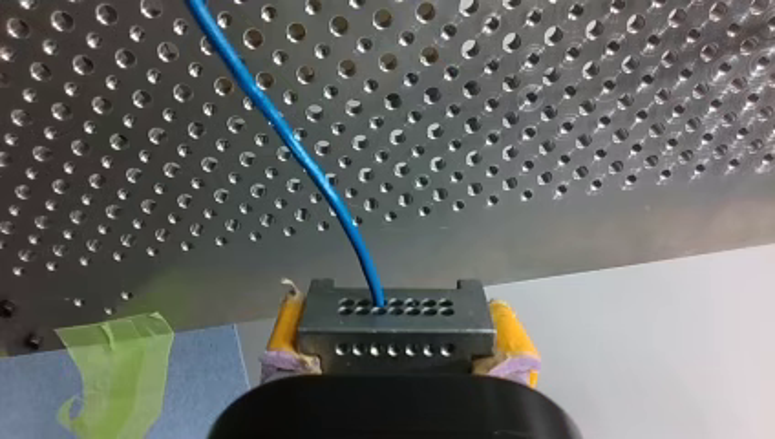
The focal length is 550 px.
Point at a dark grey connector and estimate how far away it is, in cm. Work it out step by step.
Position in the image: (390, 317)
Endpoints: (298, 326), (494, 328)
Apparent size = √((494 - 298)² + (328 - 326)²) = 196 px
Real size ≈ 3.7 cm
Distance = focal length × real size / apparent size = 550 × 3.7 / 196 = 10.4 cm
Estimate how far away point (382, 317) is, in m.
0.106
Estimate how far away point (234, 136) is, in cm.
28.1
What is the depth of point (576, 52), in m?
0.273
